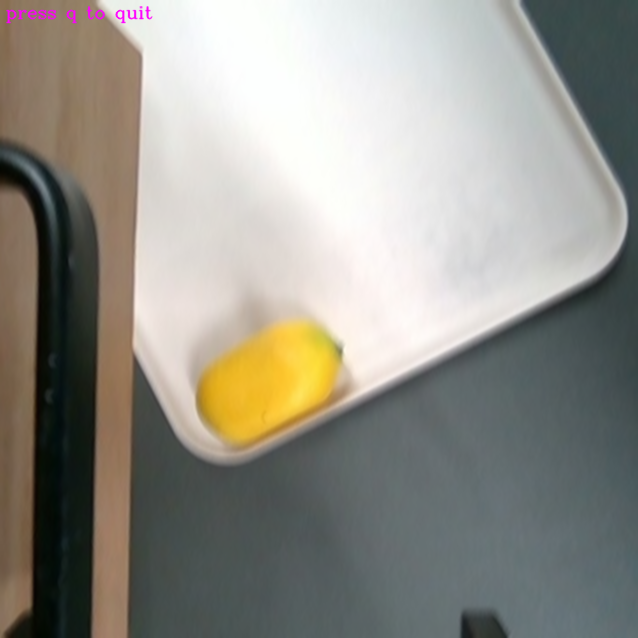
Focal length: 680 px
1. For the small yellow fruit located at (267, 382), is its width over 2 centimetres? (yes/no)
yes
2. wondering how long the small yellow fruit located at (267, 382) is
8.0 centimetres
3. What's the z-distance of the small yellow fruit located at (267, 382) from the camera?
34.2 centimetres
